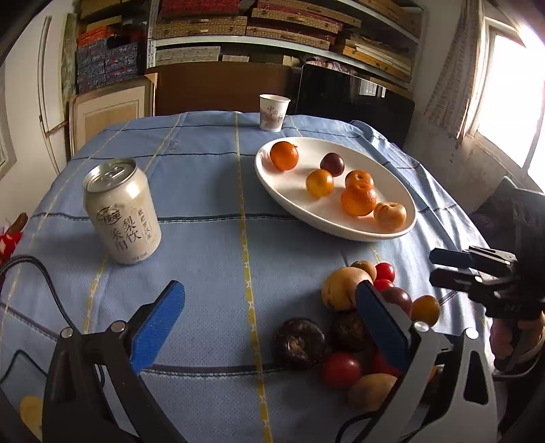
What depth would a depth sensor at the camera report for the blue-clothed table near (204,204) in inches?
=> 10.0 in.
What's the depth of the spot at (182,251) in this frame in inches?
=> 7.9 in.
Kindly provide the distance between the spot at (194,228) and the blue-clothed table near (204,204). Use inches.
=> 1.6 in.
